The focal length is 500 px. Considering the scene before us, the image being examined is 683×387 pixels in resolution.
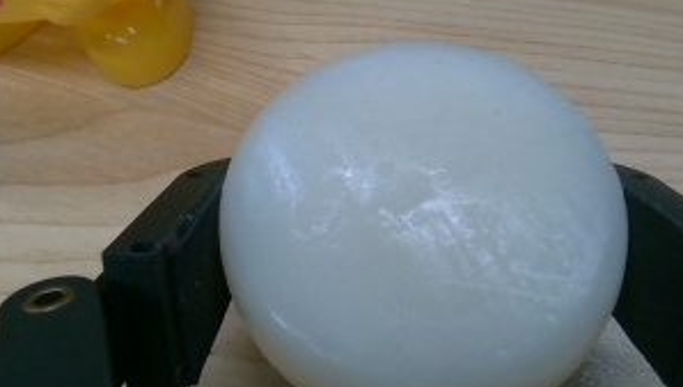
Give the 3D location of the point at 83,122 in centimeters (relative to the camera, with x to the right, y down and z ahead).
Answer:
(-7.2, -2.0, 14.1)

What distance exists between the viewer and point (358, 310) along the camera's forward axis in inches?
2.67

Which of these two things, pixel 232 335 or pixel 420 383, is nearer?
pixel 420 383

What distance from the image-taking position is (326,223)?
2.83 inches

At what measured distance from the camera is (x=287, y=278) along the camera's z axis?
7.2 centimetres

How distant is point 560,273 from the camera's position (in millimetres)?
67

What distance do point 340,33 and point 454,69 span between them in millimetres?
77

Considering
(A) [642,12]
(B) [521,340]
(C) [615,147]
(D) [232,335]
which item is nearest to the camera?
(B) [521,340]

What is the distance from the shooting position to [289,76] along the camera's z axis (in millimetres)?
144

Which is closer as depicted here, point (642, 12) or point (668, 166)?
point (668, 166)

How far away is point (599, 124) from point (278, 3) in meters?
0.103

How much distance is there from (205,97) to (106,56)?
29mm

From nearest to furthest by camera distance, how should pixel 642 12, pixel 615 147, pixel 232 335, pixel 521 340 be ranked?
pixel 521 340 < pixel 232 335 < pixel 615 147 < pixel 642 12

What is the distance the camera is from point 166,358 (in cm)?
7.2

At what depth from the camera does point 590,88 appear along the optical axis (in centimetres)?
13.4

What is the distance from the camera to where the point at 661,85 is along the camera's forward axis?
5.21 inches

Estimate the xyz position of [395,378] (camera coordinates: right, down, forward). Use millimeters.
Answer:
(7, 24, 65)

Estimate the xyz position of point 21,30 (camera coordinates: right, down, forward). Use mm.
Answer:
(-98, -50, 156)

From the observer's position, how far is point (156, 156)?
0.134 metres

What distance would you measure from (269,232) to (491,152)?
0.035 meters

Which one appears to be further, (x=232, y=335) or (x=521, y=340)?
(x=232, y=335)
